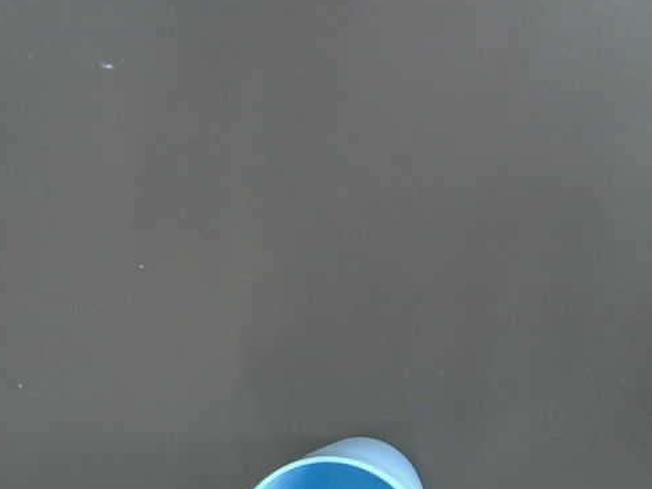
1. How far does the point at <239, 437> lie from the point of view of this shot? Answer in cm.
about 31.3 centimeters
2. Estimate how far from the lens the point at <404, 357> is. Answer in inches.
about 11.8 inches
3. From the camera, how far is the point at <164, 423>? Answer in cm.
about 32.2 centimeters
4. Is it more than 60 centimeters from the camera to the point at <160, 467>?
no
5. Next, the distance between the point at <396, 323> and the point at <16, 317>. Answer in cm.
about 21.0 centimeters
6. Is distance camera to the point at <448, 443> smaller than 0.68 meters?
yes
